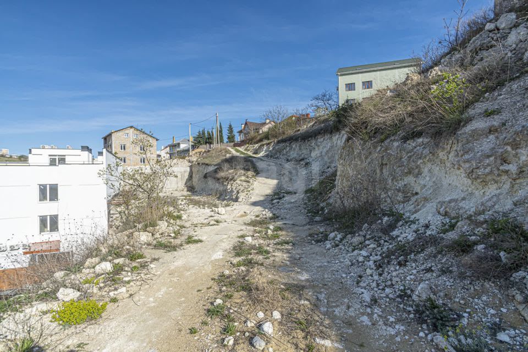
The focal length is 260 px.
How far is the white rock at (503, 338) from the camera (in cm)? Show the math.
Edges: (495, 336), (511, 341)
Actual size: about 19.4 cm
Size in the image = sqrt((511 - 495)^2 + (341 - 336)^2) = 17 px
Distance = focal length * actual size / size in the image = 260 * 19.4 / 17 = 296.7 cm
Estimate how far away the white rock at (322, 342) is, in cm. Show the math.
Edges: (314, 340), (332, 344)
Actual size: about 24.6 cm
Size in the image = sqrt((332 - 314)^2 + (344 - 340)^2) = 18 px
Distance = focal length * actual size / size in the image = 260 * 24.6 / 18 = 355.3 cm
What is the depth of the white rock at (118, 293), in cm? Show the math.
Edges: (109, 296), (126, 289)
Actual size: about 35.6 cm
Size in the image = sqrt((126 - 109)^2 + (296 - 289)^2) = 18 px
Distance = focal length * actual size / size in the image = 260 * 35.6 / 18 = 514.2 cm
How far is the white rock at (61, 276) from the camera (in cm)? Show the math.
Edges: (53, 278), (69, 272)
Actual size: about 35.2 cm
Size in the image = sqrt((69 - 53)^2 + (278 - 272)^2) = 17 px
Distance = focal length * actual size / size in the image = 260 * 35.2 / 17 = 538.4 cm
